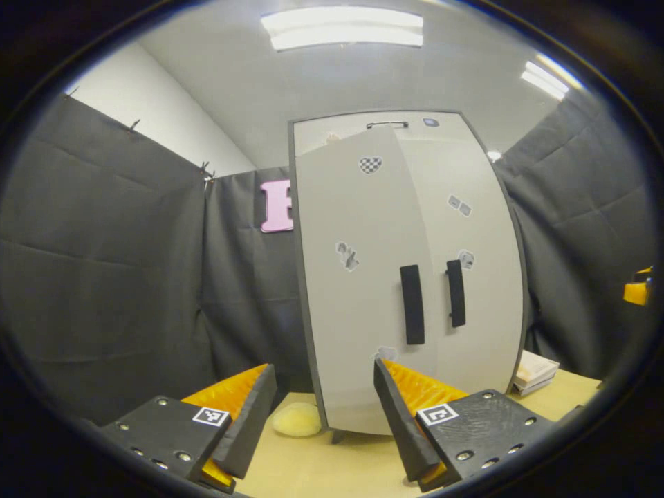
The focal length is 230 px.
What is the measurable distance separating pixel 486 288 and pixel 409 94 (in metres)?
2.712

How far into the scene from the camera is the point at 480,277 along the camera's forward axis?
1.391 ft

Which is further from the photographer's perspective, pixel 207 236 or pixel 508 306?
pixel 207 236

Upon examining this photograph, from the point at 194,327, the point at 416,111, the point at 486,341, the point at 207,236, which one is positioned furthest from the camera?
the point at 207,236

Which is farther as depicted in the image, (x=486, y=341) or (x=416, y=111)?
(x=416, y=111)

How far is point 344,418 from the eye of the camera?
39.0 cm

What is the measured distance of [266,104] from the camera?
2.023 meters

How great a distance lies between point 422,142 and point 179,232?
3.574ft

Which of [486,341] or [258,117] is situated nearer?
[486,341]

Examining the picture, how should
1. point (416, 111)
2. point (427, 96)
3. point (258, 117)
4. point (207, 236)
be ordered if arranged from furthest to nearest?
point (258, 117) → point (427, 96) → point (207, 236) → point (416, 111)

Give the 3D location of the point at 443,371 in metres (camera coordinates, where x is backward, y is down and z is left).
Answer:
(-0.398, 0.323, -0.265)

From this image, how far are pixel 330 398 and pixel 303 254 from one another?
0.393 m

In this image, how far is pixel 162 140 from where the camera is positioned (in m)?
1.227

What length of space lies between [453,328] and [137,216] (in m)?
1.149

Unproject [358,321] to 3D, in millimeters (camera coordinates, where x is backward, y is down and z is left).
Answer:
(-421, 164, -54)

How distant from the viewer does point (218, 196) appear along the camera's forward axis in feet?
3.816

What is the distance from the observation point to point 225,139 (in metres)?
2.362

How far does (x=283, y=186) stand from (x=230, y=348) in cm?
100.7

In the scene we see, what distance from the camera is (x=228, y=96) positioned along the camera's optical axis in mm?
1714

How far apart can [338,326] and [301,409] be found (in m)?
0.509

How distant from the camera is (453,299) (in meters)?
0.391

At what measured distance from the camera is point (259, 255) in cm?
102.5

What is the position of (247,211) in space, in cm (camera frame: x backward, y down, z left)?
(-112.7, -23.1, 46.0)
